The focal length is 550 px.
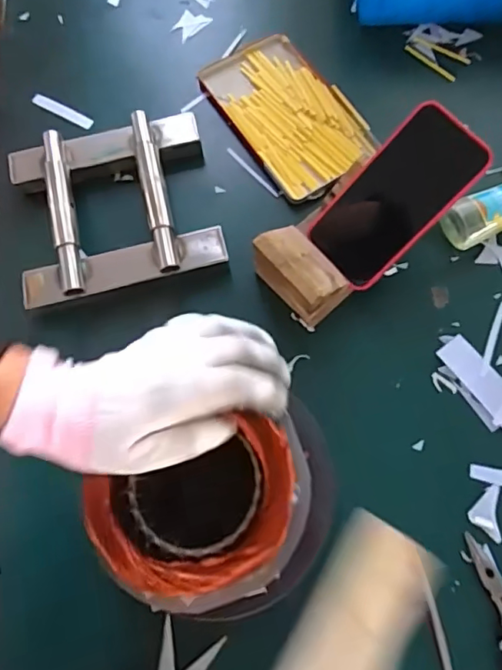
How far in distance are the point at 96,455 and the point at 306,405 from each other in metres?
0.23

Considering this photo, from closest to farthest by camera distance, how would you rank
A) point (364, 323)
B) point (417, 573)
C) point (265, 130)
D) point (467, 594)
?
point (417, 573) < point (467, 594) < point (364, 323) < point (265, 130)

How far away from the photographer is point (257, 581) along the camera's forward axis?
0.36 metres

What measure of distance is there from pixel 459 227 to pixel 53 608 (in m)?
0.49

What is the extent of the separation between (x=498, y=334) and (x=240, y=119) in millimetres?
344

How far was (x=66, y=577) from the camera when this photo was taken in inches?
18.74

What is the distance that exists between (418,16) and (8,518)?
2.172ft

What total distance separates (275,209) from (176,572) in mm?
351

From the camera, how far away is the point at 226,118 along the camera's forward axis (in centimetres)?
57.6

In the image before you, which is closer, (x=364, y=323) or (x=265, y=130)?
(x=364, y=323)

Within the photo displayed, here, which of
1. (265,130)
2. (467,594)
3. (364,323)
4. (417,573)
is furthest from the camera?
(265,130)

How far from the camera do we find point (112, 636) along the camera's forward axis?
0.46m

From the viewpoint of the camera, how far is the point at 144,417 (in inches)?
12.24

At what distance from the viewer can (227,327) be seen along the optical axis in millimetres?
342

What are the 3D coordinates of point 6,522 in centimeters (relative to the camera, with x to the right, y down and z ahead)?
(-20.6, 15.6, 48.5)

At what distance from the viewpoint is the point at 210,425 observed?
0.32 metres

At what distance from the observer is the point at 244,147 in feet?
1.89

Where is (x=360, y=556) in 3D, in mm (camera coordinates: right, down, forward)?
(62, 121, 314)

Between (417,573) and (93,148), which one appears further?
(93,148)

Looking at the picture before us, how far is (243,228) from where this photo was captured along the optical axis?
55.3 cm

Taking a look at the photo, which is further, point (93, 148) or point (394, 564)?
point (93, 148)

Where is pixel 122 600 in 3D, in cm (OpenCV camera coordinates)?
(-10.3, 21.2, 46.5)

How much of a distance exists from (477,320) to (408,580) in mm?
285
